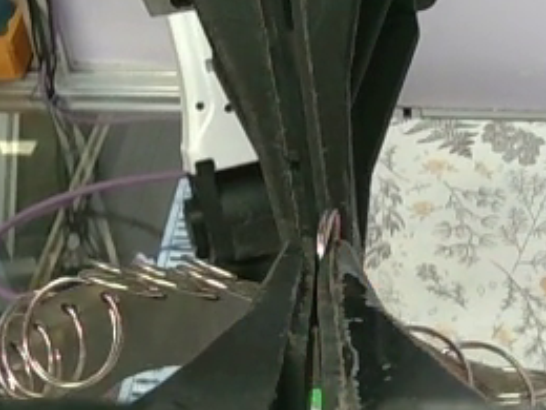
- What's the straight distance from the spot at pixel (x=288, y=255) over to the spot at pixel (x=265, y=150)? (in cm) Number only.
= 3.5
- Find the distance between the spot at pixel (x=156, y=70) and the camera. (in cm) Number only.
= 89.0
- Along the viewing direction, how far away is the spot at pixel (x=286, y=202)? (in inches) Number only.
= 6.6
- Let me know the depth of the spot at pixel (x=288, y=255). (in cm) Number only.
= 13.6
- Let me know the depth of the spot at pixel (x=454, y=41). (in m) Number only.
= 0.824
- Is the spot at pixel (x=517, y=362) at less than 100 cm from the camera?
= yes
